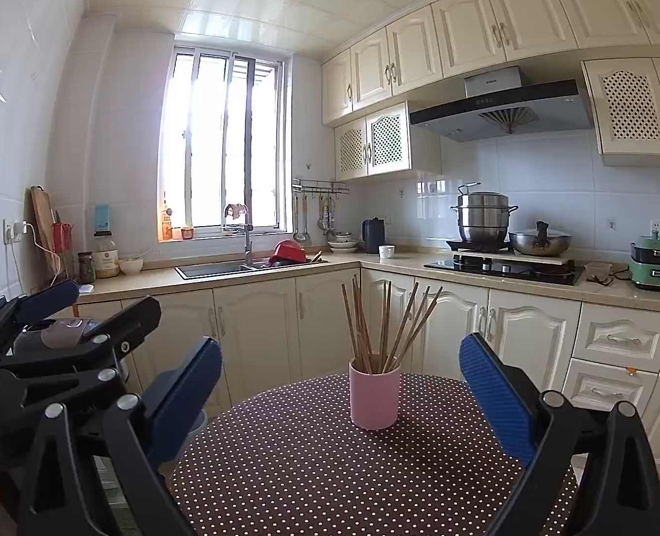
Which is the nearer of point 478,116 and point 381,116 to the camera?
point 478,116

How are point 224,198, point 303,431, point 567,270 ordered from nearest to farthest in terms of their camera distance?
point 303,431 → point 567,270 → point 224,198

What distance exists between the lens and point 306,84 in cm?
196.5

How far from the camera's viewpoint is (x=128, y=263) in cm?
133.7

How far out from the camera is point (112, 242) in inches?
50.70

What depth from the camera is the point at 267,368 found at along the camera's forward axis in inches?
56.24

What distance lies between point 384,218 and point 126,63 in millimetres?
2150

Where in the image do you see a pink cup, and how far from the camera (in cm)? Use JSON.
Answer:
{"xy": [374, 400], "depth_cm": 41.4}

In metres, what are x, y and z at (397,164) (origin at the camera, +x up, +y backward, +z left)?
(0.618, -1.705, -0.402)

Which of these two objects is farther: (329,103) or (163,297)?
(329,103)

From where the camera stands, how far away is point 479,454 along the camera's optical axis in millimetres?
327

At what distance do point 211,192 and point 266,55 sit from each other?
112.4 centimetres

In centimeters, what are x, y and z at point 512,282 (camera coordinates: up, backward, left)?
(-6.3, -98.8, -68.4)

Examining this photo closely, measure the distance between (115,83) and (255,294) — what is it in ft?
4.989

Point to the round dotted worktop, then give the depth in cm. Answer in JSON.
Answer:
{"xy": [339, 488], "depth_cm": 30.4}

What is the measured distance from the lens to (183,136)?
5.307 ft

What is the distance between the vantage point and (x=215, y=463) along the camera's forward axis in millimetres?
339

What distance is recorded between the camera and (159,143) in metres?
1.441

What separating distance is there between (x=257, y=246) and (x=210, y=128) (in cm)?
85.6
